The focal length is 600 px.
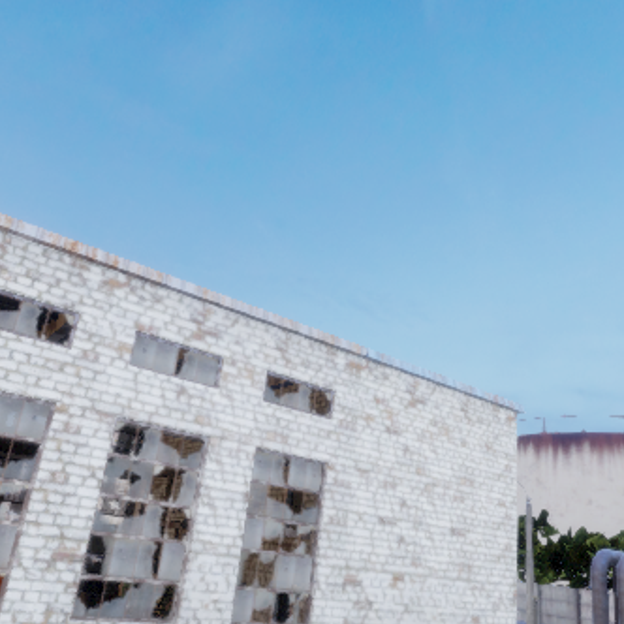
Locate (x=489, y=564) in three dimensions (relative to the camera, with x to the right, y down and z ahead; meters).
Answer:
(7.20, 10.30, 23.77)

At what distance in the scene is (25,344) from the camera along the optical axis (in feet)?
51.5

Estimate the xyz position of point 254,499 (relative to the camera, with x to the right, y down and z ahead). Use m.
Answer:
(-2.36, 7.93, 24.91)

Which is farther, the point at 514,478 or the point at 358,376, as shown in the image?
the point at 514,478

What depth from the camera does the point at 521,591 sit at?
42405 mm

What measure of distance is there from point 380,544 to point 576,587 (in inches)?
1165

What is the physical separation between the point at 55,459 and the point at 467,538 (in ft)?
52.1

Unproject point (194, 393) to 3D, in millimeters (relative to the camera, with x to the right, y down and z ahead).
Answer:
(-3510, 2547, 18104)

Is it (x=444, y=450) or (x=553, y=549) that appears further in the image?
(x=553, y=549)

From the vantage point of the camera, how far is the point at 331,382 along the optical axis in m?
21.3

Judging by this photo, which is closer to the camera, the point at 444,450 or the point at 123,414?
the point at 123,414

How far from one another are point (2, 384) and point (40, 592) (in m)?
5.16

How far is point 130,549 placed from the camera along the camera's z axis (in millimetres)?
32754

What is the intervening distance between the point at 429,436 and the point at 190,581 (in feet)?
35.8

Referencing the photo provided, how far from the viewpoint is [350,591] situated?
771 inches

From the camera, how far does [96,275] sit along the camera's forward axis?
17266 millimetres

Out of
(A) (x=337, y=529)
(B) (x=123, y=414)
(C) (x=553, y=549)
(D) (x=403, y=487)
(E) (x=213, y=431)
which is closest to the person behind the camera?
(B) (x=123, y=414)

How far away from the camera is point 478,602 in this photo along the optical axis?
2290 cm

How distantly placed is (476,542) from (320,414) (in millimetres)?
8216

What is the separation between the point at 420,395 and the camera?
78.1 ft

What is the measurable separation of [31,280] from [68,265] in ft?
3.59

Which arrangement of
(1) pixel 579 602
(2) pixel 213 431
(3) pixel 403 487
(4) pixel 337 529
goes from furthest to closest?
1. (1) pixel 579 602
2. (3) pixel 403 487
3. (4) pixel 337 529
4. (2) pixel 213 431

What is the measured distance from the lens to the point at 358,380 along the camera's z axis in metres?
22.1
